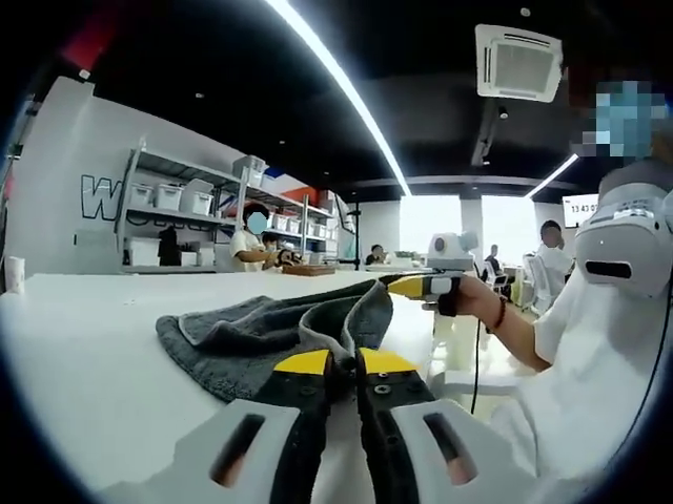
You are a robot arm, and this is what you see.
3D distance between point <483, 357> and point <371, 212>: 4.71 m
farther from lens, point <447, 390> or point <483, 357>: point <483, 357>
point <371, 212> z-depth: 5.86 m
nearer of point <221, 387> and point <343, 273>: point <221, 387>
